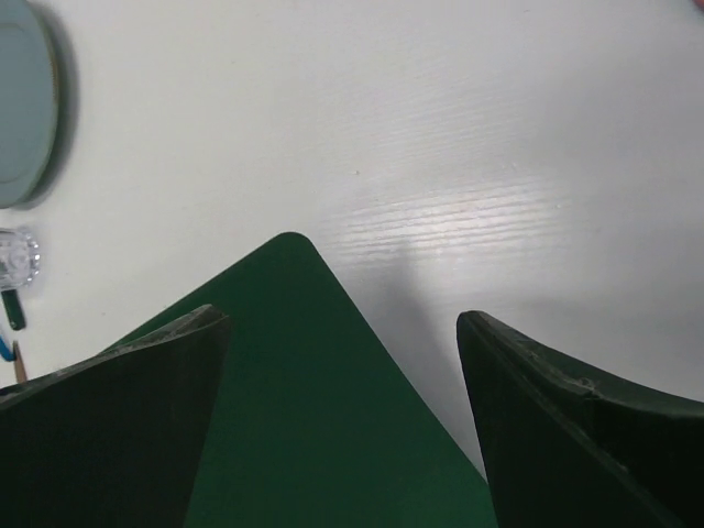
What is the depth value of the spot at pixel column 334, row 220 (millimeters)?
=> 293
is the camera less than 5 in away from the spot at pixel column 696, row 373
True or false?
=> false
